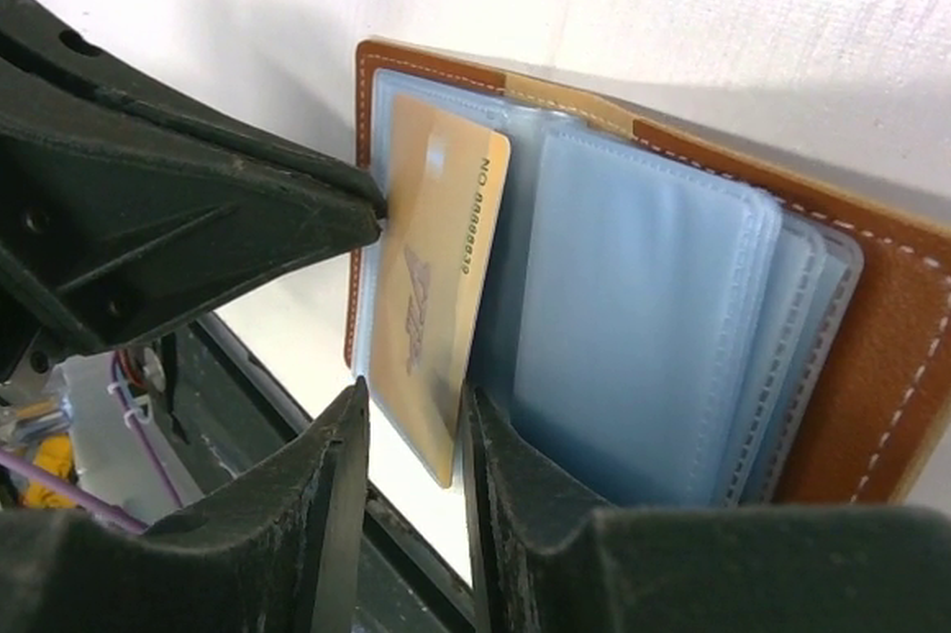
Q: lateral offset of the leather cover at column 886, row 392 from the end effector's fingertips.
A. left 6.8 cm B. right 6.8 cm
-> B. right 6.8 cm
